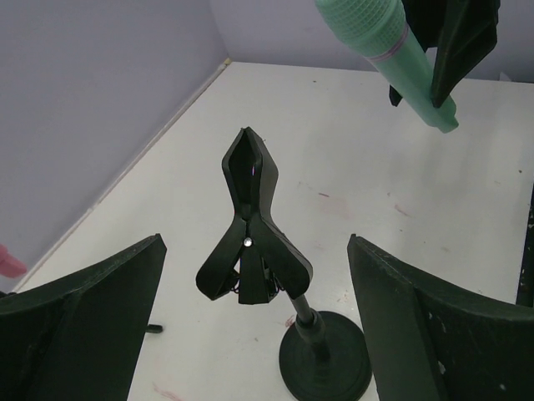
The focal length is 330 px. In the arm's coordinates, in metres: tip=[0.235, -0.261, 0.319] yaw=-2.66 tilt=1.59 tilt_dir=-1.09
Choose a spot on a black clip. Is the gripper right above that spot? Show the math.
Black clip: pixel (273, 266)
Where the gripper would land: (255, 245)
Offset right in the image ≈ 0.008 m
Offset up in the image ≈ -0.012 m
Image right, in the arm's axes = (cos(yaw), sin(yaw)) = (cos(-2.66), sin(-2.66)) = (-0.886, -0.463)
Image up, in the arm's axes = (-sin(yaw), cos(yaw)) = (0.463, -0.886)
Move = offset right · image right + offset up · image up = 0.008 · (-0.886, -0.463) + (-0.012) · (0.463, -0.886) = (-0.013, 0.007) m
Goal = tip + move = (0.235, -0.261) + (-0.013, 0.007) = (0.222, -0.254) m
Length of the move = √((-0.013)² + 0.007²) = 0.015 m
Lined up (within 0.02 m)? 0.015 < 0.02, so yes
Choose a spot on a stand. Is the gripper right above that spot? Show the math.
Stand: pixel (325, 365)
Where the gripper would land: (255, 245)
Offset right in the image ≈ 0.000 m
Offset up in the image ≈ 0.021 m (measured in the arm's xy plane; from this camera angle, the point appears below the landing spot)
Image right, in the arm's axes = (cos(yaw), sin(yaw)) = (cos(-2.66), sin(-2.66)) = (-0.886, -0.463)
Image up, in the arm's axes = (-sin(yaw), cos(yaw)) = (0.463, -0.886)
Move = offset right · image right + offset up · image up = 0.000 · (-0.886, -0.463) + 0.021 · (0.463, -0.886) = (0.010, -0.019) m
Goal = tip + move = (0.235, -0.261) + (0.010, -0.019) = (0.245, -0.280) m
Length of the move = √(0.010² + (-0.019)²) = 0.021 m
Lined up (within 0.02 m)? 0.021 ≥ 0.02, so no
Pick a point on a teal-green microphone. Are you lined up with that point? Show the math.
Teal-green microphone: pixel (371, 27)
Where the gripper would land: (255, 245)
Offset right in the image ≈ 0.080 m
Offset up in the image ≈ 0.139 m
Image right, in the arm's axes = (cos(yaw), sin(yaw)) = (cos(-2.66), sin(-2.66)) = (-0.886, -0.463)
Image up, in the arm's axes = (-sin(yaw), cos(yaw)) = (0.463, -0.886)
Move = offset right · image right + offset up · image up = 0.080 · (-0.886, -0.463) + 0.139 · (0.463, -0.886) = (-0.007, -0.160) m
Goal = tip + move = (0.235, -0.261) + (-0.007, -0.160) = (0.228, -0.421) m
Length of the move = √((-0.007)² + (-0.160)²) = 0.160 m
Lined up (within 0.02 m)? 0.160 ≥ 0.02, so no
